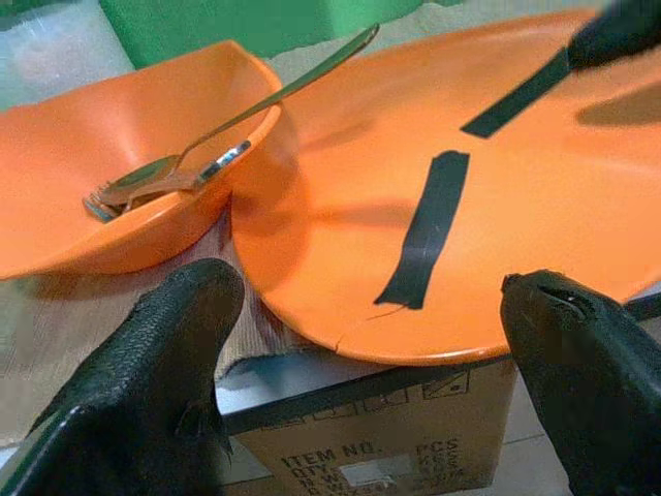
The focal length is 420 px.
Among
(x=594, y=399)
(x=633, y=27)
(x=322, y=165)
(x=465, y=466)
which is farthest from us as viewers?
(x=465, y=466)

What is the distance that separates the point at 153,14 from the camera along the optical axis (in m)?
0.36

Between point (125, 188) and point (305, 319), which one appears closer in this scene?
point (305, 319)

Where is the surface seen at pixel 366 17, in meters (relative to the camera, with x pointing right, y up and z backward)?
(0.030, 0.221, -0.395)

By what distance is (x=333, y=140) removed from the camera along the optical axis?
25.7 cm

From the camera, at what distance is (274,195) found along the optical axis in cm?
22.0

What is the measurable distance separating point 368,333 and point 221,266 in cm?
6.7

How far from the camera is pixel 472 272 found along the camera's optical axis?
0.16 meters

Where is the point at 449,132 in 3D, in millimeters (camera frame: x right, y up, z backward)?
(63, 65, -232)

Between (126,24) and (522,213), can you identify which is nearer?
(522,213)

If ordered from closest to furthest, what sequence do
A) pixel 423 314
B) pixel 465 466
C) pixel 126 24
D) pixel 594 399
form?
pixel 594 399, pixel 423 314, pixel 126 24, pixel 465 466

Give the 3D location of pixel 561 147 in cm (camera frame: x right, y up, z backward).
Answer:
(10.9, 5.0, -20.2)

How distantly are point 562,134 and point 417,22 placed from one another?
22.9cm

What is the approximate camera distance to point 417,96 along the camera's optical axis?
0.869 ft

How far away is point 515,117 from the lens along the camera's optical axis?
22.5cm

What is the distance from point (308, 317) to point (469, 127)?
14.5cm

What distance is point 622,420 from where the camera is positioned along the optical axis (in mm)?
61

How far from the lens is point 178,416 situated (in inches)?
2.76

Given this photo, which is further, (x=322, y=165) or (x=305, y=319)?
(x=322, y=165)

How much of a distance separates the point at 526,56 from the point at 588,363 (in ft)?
0.80

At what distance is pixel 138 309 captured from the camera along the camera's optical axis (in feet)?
0.24

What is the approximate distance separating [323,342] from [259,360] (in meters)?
0.03

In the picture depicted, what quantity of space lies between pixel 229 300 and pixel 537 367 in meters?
0.07
